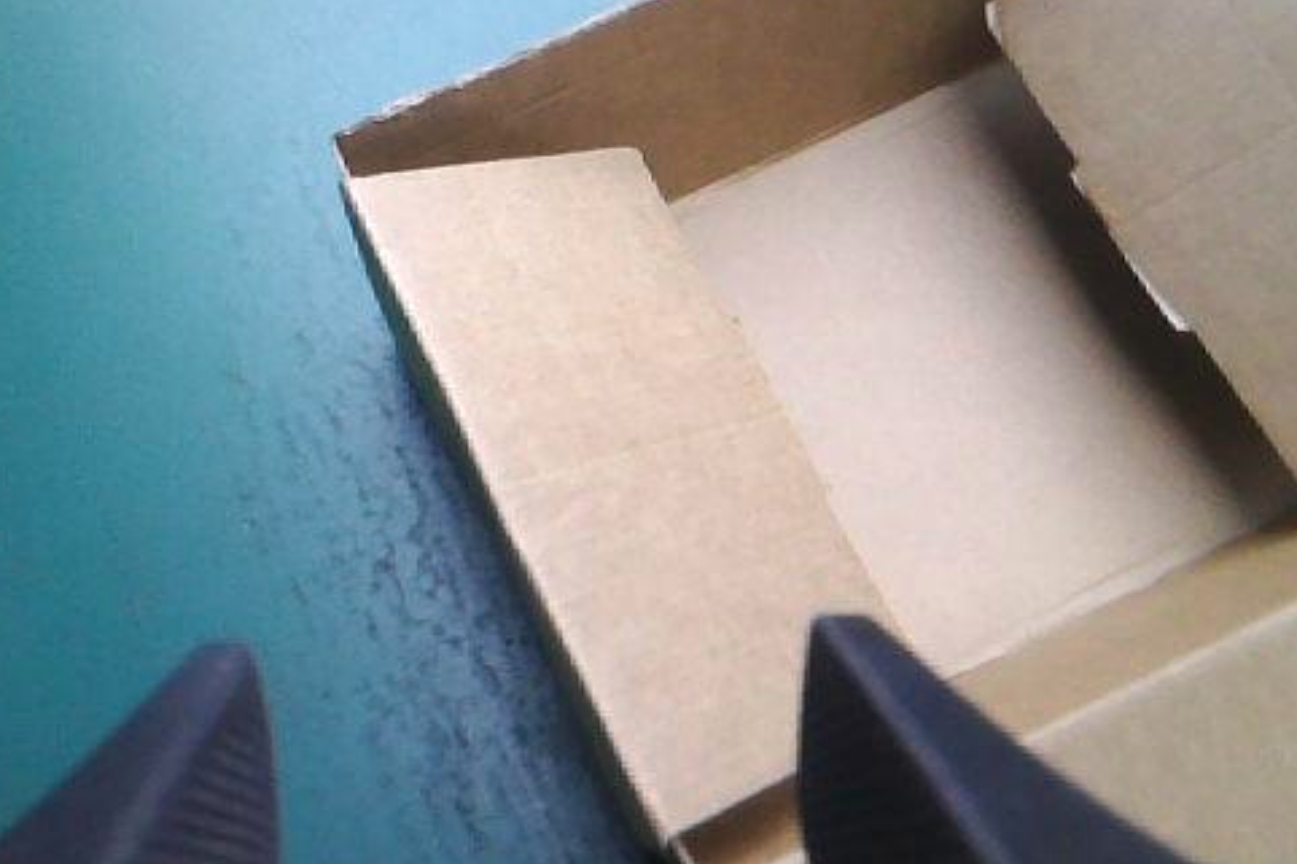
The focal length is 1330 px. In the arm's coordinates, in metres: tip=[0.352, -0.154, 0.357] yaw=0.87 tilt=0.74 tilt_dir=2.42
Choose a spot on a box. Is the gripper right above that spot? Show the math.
Box: pixel (781, 335)
Going straight down, the gripper lands at: (513, 856)
Gap right in the picture ≈ 0.091 m
Gap up in the picture ≈ 0.156 m
Picture right, in the arm's axes = (cos(yaw), sin(yaw)) = (cos(0.87), sin(0.87)) = (0.645, 0.764)
Picture up, in the arm's axes = (-sin(yaw), cos(yaw)) = (-0.764, 0.645)
Move = gap right × picture right + gap up × picture up = 0.091 × (0.645, 0.764) + 0.156 × (-0.764, 0.645) = (-0.060, 0.170) m
New position = tip + move = (0.352, -0.154) + (-0.060, 0.170) = (0.292, 0.016) m
Length of the move = √((-0.060)² + 0.170²) = 0.180 m
Lined up (within 0.02 m)? 0.180 ≥ 0.02, so no
